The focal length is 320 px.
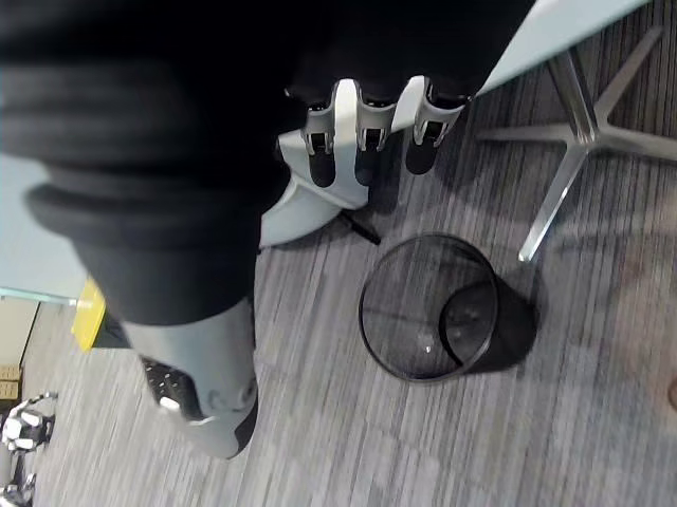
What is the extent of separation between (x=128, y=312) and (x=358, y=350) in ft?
2.774

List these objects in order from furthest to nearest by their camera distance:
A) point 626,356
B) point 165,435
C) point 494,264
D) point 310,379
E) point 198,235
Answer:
1. point 165,435
2. point 310,379
3. point 494,264
4. point 626,356
5. point 198,235

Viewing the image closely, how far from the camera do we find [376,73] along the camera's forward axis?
7.3cm

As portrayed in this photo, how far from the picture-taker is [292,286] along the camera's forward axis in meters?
1.193

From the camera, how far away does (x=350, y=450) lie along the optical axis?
0.804m

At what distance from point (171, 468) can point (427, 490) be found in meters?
1.172

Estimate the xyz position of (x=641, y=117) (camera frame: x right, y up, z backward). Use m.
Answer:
(0.582, 0.278, -0.581)

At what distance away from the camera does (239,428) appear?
0.150 metres

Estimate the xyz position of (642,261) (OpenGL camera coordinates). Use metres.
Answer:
(0.541, 0.009, -0.544)

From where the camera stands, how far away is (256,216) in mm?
75

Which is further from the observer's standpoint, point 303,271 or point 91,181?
point 303,271

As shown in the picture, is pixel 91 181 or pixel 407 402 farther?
pixel 407 402

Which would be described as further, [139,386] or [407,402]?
[139,386]

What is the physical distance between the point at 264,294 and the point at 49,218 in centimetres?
128.1

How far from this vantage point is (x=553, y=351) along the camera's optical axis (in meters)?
0.594

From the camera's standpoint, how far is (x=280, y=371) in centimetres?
107.3

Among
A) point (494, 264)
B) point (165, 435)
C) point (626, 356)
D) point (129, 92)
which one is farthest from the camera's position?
point (165, 435)

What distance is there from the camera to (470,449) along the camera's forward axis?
630mm

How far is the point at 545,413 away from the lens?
0.569 m

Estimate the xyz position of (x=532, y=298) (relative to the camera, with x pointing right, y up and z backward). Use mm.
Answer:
(413, -65, -649)

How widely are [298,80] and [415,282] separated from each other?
70.8 centimetres

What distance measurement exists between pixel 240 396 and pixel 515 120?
2.959ft

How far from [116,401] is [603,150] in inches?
103.90
